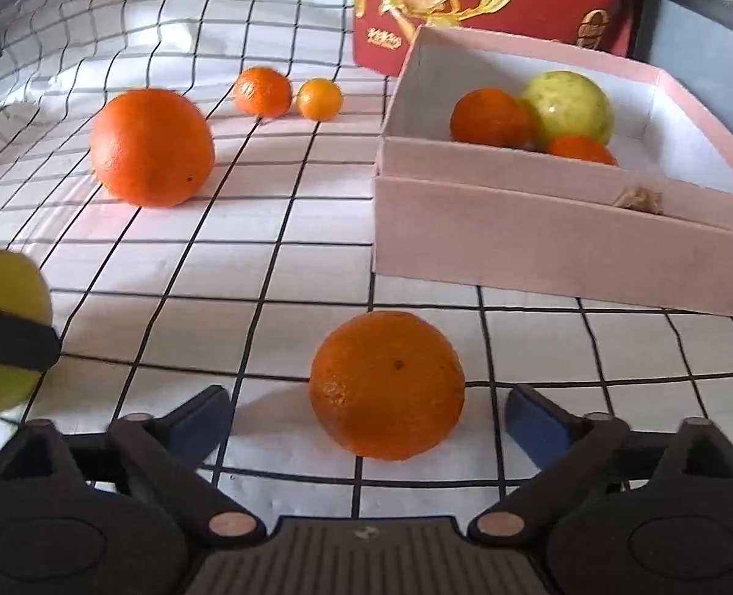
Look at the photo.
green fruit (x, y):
(x=569, y=108)
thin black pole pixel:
no thin black pole in this image
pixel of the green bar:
not found
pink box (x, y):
(x=575, y=239)
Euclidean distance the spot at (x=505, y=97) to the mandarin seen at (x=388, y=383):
202 mm
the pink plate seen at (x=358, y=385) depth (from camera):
can't see any pink plate
